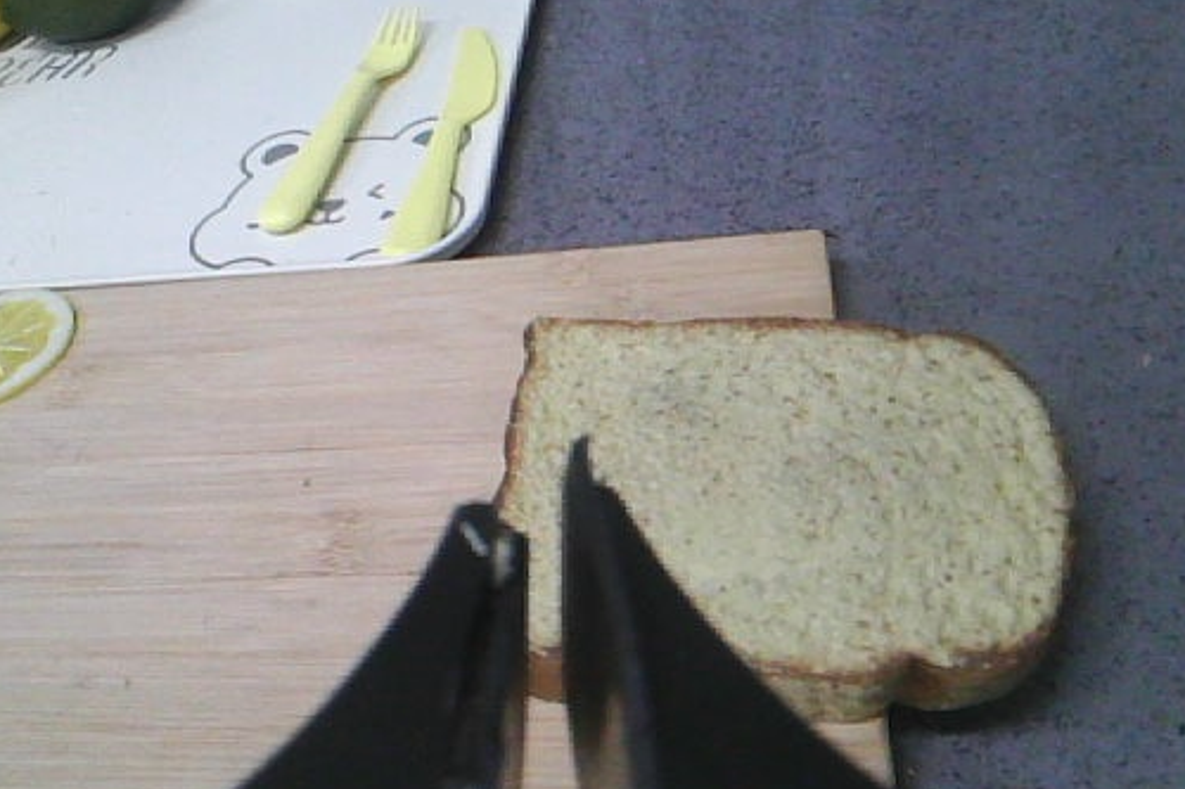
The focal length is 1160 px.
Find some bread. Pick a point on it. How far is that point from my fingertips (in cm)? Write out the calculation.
Where the fingertips would meet: pixel (546, 584), depth ≈ 11.7 cm
Bread: pixel (847, 486), depth ≈ 29.2 cm
Ahead = object depth − fingertip depth = 29.2 − 11.7 = 17.5 cm
Right of the fingertips ≈ 7.9 cm
Down from the fingertips ≈ 2.4 cm
Straight-line distance = √(ahead² + right² + down²) = √(17.5² + 7.9² + 2.4²) = 19.3 cm
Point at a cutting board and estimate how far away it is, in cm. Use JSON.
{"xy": [67, 600], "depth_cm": 33.3}
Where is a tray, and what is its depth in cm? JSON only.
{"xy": [105, 162], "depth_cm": 53.4}
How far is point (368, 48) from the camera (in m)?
0.562
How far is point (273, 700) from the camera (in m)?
0.296
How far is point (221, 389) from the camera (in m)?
0.386
